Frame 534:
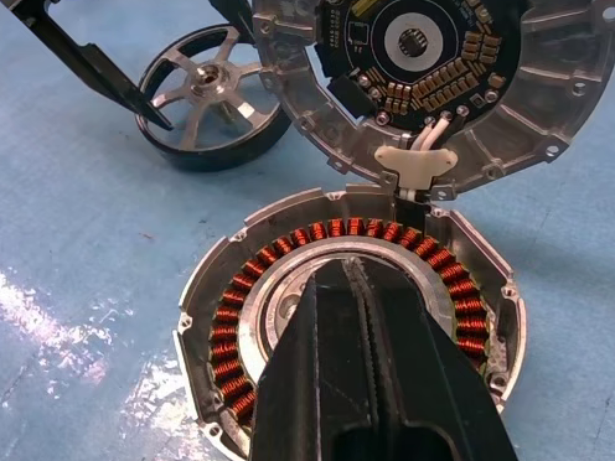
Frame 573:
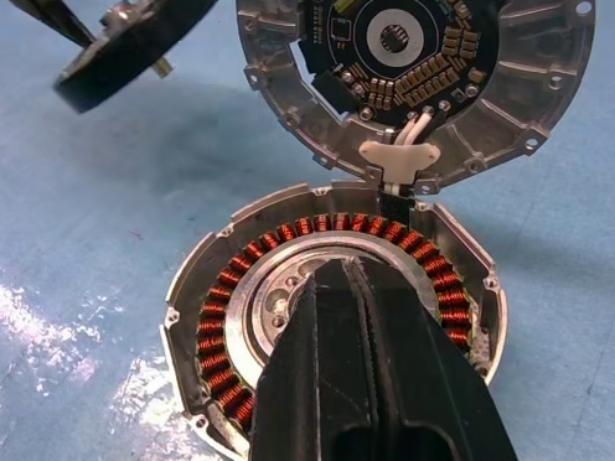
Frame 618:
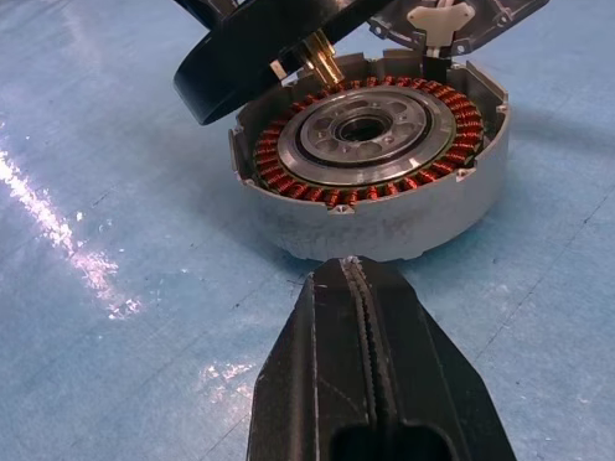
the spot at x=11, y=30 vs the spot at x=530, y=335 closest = spot at x=530, y=335
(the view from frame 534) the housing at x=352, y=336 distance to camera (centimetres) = 7.2
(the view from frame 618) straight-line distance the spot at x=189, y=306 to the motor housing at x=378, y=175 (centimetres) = 7.9
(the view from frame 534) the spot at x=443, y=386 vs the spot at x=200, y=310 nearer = spot at x=443, y=386
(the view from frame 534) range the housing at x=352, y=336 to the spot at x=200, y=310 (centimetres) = 9.0
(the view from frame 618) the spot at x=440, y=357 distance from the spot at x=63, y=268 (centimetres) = 17.9
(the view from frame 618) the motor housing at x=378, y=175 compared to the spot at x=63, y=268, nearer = motor housing at x=378, y=175
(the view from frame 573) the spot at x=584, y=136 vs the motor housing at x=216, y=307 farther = spot at x=584, y=136
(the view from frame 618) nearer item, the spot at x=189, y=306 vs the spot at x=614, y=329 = spot at x=614, y=329
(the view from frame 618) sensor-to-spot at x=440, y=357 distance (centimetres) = 6.9
